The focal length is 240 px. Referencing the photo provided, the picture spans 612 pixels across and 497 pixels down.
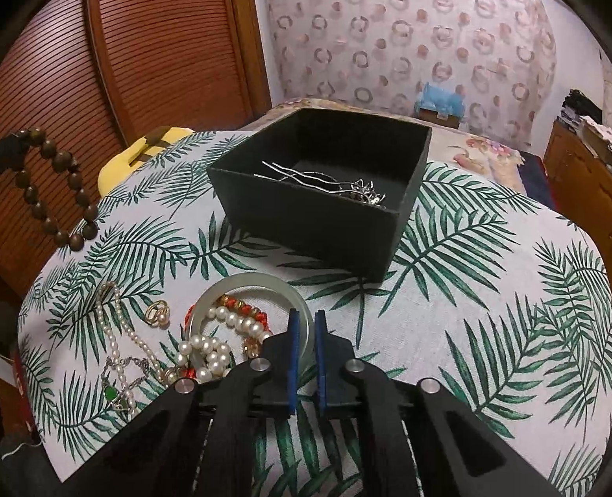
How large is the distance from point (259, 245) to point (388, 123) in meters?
0.148

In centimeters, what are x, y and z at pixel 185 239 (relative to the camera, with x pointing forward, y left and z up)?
(19.0, 10.3, 0.8)

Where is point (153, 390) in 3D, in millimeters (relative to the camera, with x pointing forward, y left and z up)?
(107, 93, -85)

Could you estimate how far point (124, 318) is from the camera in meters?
0.143

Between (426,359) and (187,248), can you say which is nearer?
(426,359)

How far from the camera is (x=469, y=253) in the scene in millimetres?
147

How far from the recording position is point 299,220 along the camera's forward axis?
13.6cm

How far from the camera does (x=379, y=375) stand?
2.78 inches

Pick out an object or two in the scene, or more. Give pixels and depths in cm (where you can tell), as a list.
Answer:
- jade bangle (249, 288)
- bangle slowly since pearls (214, 342)
- table (485, 307): 11.9 cm
- silver hairpin (328, 181): 20.8 cm

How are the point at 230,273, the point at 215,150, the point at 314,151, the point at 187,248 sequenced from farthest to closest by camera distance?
the point at 215,150 → the point at 314,151 → the point at 187,248 → the point at 230,273

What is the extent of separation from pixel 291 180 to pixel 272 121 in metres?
0.991

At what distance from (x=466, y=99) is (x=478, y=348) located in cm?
199.5

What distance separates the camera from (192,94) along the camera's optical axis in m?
0.822

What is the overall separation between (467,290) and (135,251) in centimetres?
27.6

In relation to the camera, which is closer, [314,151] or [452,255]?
[452,255]

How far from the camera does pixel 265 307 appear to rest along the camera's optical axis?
140 millimetres

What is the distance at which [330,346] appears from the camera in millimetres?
90

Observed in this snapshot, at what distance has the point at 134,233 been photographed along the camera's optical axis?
8.26 inches
